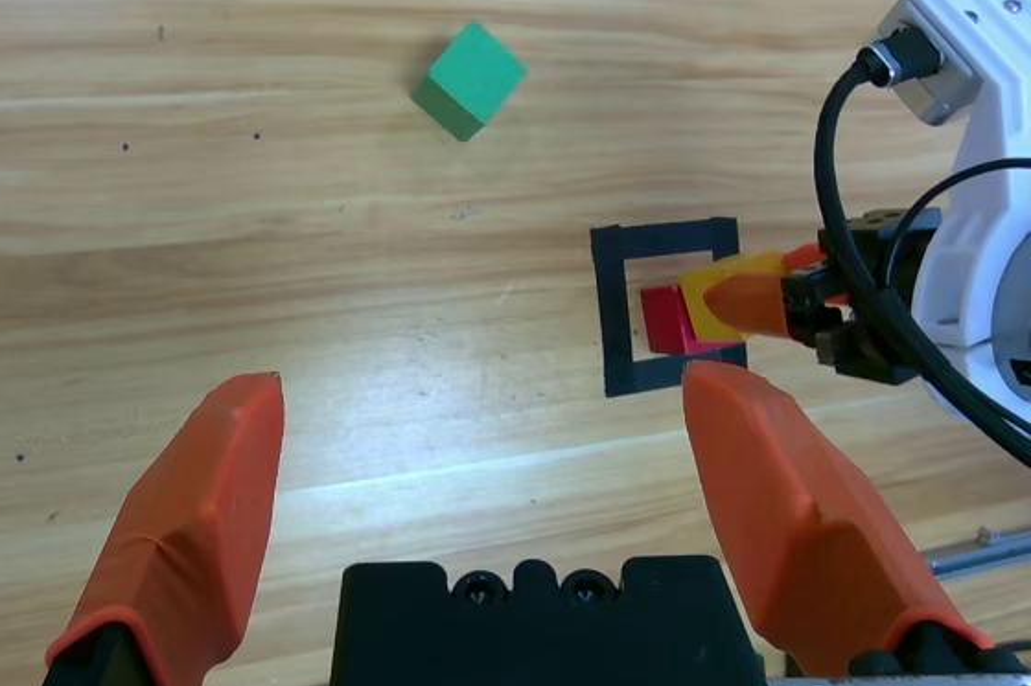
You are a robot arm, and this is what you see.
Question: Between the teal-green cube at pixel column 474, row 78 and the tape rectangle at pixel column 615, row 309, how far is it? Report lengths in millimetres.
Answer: Best guess: 161 millimetres.

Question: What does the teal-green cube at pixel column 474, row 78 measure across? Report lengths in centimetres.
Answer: roughly 5.4 centimetres

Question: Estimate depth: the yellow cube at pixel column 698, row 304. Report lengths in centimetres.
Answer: Roughly 39.6 centimetres from the viewpoint.

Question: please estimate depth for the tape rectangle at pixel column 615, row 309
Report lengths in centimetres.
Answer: Roughly 44.1 centimetres from the viewpoint.

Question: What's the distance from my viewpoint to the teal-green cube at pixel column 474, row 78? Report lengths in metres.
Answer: Depth: 0.374 metres.

